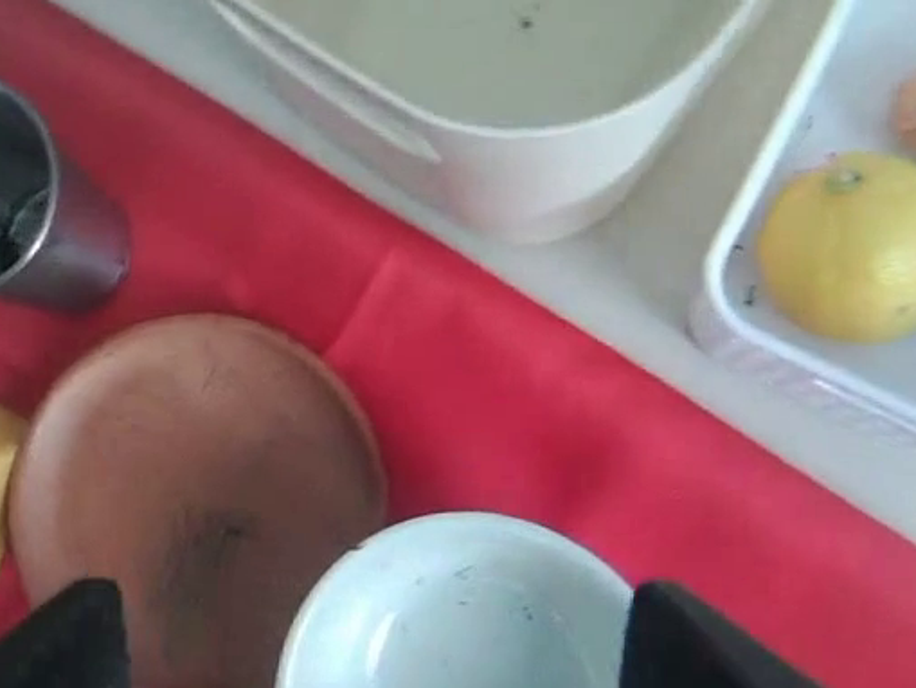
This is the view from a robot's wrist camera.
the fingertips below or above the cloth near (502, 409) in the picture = Below.
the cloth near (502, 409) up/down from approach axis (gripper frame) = Down 5 cm.
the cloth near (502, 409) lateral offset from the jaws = Right 5 cm.
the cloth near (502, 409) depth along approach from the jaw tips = 21 cm.
